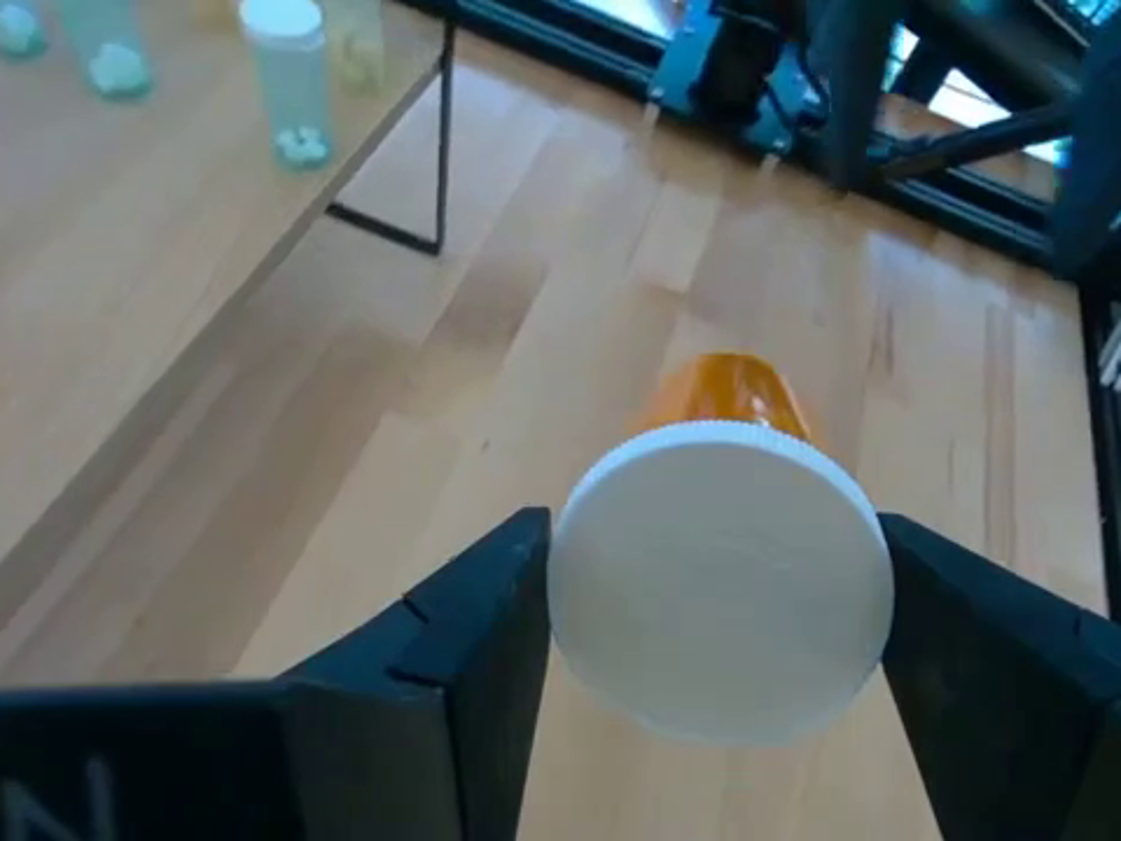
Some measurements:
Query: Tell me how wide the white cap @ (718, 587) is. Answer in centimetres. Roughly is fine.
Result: 5 centimetres
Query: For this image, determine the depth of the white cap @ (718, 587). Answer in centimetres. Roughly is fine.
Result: 10 centimetres
